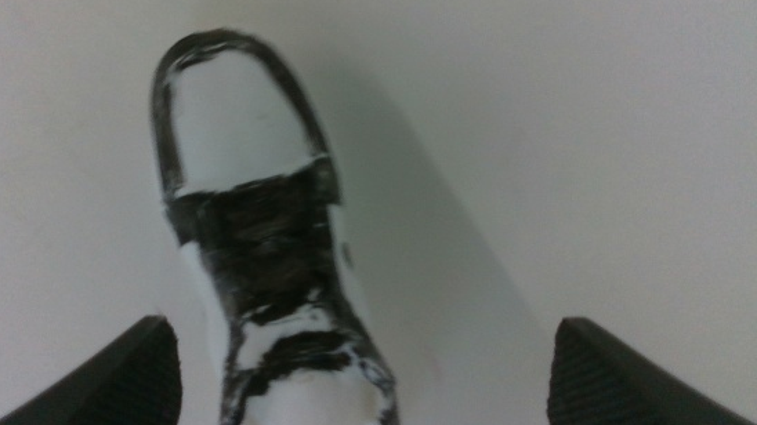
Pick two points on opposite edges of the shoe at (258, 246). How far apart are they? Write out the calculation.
Actual span ~ 4.4 cm
Edge pixels: (188, 264), (338, 227)
Span in the image = sqrt((338 - 188)**2 + (264 - 227)**2) = 154 px
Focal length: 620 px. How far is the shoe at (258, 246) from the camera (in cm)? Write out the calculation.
Depth = focal length * actual span / span in the image = 620 * 4.4 / 154 = 17.7 cm
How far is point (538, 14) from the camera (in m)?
0.234
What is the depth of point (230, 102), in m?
0.176
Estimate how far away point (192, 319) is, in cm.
21.7
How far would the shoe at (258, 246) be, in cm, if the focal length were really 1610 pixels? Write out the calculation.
Depth = focal length * actual span / span in the image = 1610 * 4.4 / 154 = 46.0 cm
